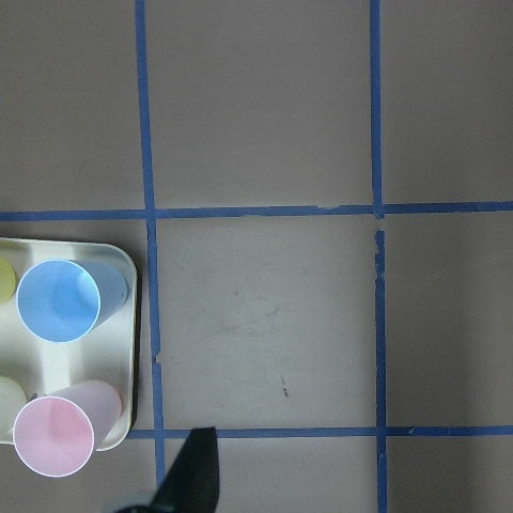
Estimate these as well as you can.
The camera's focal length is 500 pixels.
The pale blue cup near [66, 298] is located 44 cm from the end effector's fingertips.
